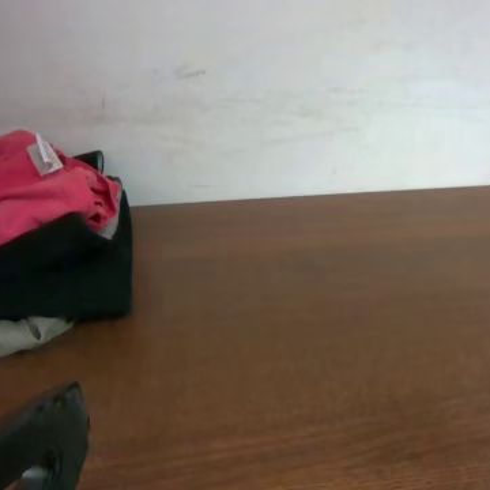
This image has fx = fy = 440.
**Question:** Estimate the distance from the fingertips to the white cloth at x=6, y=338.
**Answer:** 34 cm

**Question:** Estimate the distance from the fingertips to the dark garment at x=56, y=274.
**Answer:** 36 cm

